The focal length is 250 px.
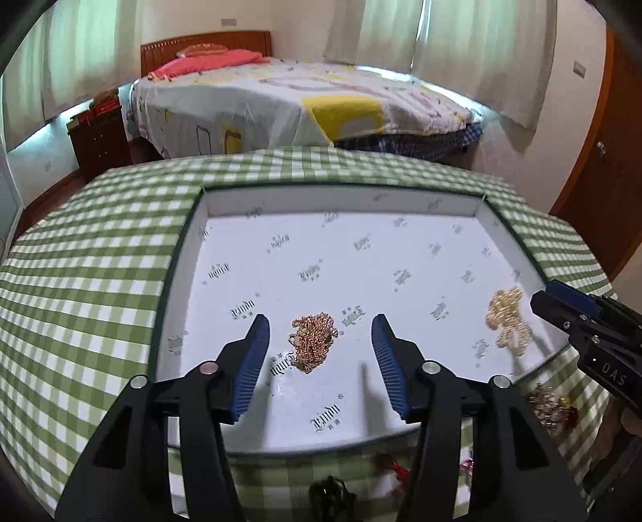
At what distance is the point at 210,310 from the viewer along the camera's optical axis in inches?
6.34

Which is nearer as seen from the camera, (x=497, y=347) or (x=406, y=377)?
(x=406, y=377)

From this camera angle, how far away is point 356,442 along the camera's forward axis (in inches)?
4.40

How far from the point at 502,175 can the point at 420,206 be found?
155.8cm

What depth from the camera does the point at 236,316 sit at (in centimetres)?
16.1

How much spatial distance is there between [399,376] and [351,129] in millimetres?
476

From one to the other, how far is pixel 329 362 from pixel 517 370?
16.0 centimetres

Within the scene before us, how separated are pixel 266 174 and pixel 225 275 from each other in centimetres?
16.5

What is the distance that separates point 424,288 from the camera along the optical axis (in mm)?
194

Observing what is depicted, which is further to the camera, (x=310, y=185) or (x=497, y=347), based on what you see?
(x=310, y=185)

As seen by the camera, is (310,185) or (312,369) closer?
(312,369)

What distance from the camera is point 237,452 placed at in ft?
0.328

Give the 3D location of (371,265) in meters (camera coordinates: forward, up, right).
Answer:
(0.206, -0.005, 0.043)

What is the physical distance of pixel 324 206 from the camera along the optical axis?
24.2 cm

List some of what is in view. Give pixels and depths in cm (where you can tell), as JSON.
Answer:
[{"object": "gold chain", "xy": [312, 341]}, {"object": "white tray", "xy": [321, 202], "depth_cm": 24.0}]

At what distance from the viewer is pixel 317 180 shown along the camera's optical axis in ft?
0.748

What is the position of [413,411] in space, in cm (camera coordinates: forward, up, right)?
(6.1, -4.6, 2.8)

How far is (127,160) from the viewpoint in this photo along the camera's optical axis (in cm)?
136.3
